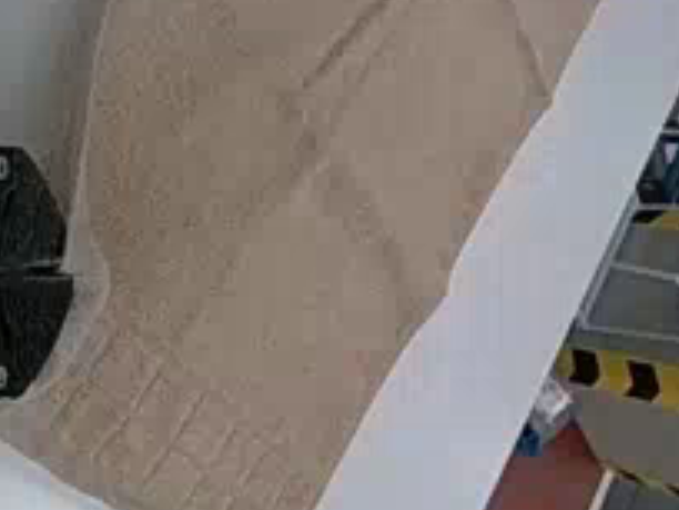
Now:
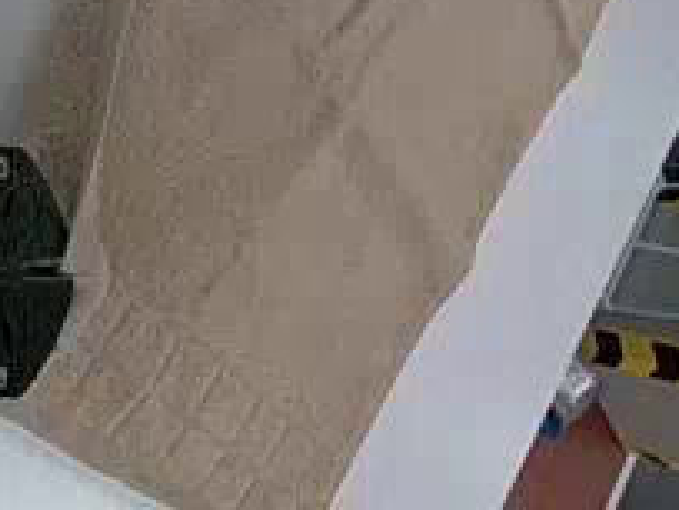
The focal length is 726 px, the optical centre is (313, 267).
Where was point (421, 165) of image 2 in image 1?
[396, 198]
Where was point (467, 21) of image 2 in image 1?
[442, 62]
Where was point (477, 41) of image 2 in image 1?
[451, 80]
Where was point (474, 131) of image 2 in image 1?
[447, 165]
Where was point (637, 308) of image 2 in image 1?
[611, 327]
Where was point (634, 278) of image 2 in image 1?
[609, 298]
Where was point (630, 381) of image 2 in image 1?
[605, 399]
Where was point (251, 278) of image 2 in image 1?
[232, 307]
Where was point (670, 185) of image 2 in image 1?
[645, 206]
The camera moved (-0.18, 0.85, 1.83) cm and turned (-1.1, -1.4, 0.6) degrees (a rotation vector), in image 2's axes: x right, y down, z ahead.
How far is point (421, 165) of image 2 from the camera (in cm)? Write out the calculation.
In image 1: (396, 198)
Lens distortion: small
Corrected for the turn = (396, 198) rotated by (1.1, 1.4, -0.6) degrees = (413, 183)
Disparity in y = 183 - 165 = 18 px
Pixels from centre = 183 - 267 = -84 px
Depth = (focal length × move down - pixels from centre × move ahead) / disparity = (726 × 0.85 - (-84) × 1.83) / 18 = (617.1 - (-153.72)) / 18 = 770.82 / 18 = 42.8 cm
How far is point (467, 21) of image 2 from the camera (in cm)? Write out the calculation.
In image 1: (442, 62)
Lens distortion: small
Corrected for the turn = (442, 62) rotated by (1.1, 1.4, -0.6) degrees = (459, 44)
Disparity in y = 44 - 21 = 23 px
Pixels from centre = 44 - 267 = -223 px
Depth = (focal length × move down - pixels from centre × move ahead) / disparity = (726 × 0.85 - (-223) × 1.83) / 23 = (617.1 - (-408.09)) / 23 = 1025.19 / 23 = 44.6 cm
